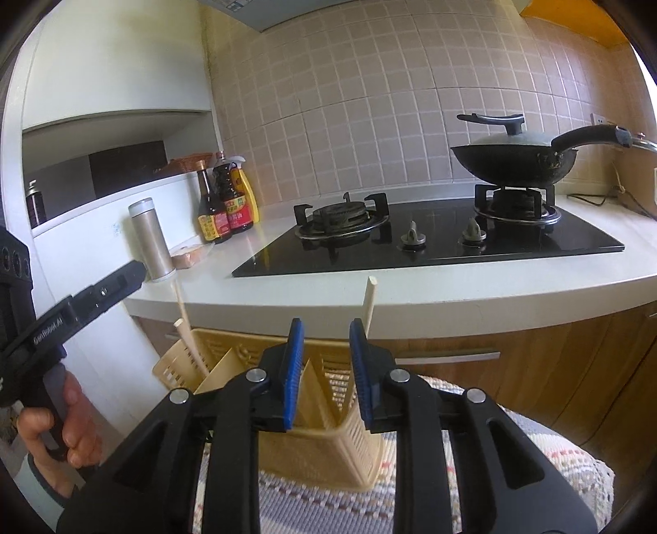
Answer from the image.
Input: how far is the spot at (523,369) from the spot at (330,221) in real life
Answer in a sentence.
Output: My estimate is 18.3 in.
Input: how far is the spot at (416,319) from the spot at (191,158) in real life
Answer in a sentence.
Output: My estimate is 34.5 in.
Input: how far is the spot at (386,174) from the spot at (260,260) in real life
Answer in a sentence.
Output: My estimate is 20.0 in.
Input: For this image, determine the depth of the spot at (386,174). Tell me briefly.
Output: Depth: 29.7 in.
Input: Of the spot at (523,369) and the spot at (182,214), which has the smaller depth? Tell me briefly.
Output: The spot at (523,369), I think.
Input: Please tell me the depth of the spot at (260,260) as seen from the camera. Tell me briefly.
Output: Roughly 18.7 in.
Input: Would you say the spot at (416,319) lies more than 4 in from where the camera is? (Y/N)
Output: Y
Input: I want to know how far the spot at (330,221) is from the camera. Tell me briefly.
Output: Approximately 21.2 in.
